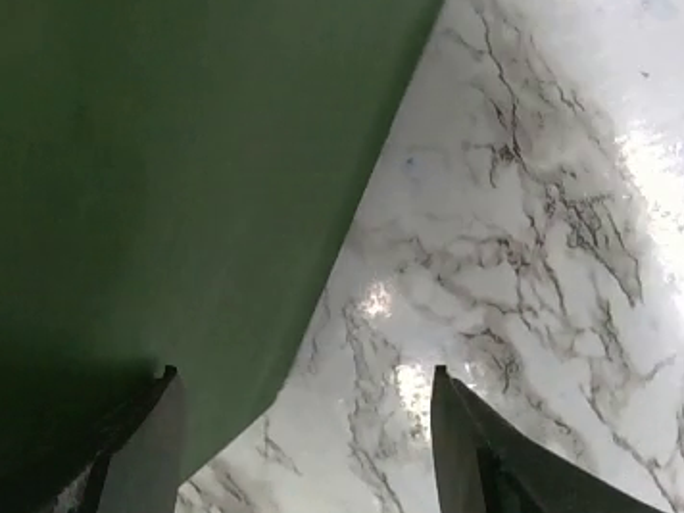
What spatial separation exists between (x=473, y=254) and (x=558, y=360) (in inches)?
1.87

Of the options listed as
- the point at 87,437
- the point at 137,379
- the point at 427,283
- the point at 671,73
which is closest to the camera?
the point at 87,437

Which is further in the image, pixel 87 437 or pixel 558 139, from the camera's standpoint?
pixel 558 139

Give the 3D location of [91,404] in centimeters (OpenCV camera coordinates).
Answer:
(-5.0, 2.9, 14.7)

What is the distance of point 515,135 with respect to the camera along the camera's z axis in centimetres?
25.6

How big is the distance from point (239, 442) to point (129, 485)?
196 millimetres

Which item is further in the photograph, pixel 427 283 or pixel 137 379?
pixel 427 283

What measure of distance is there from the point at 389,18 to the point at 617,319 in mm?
127

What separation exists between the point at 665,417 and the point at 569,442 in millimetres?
34

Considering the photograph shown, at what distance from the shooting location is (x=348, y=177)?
24.6 cm

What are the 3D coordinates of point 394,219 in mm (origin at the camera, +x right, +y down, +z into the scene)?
(19, -13, 271)

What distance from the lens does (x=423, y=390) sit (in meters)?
0.278

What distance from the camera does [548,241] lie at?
0.848ft

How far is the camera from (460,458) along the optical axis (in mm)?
117

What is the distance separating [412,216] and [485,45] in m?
0.062

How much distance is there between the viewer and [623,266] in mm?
254

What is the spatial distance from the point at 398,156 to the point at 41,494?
0.650 ft

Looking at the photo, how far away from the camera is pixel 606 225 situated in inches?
9.97

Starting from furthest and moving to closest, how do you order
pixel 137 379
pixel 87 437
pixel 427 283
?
pixel 427 283 > pixel 137 379 > pixel 87 437

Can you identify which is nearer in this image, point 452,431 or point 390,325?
point 452,431

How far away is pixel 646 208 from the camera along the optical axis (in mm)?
250

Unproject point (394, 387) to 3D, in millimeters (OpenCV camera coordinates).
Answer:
(20, 49, 280)

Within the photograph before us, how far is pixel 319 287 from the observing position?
27.6 centimetres
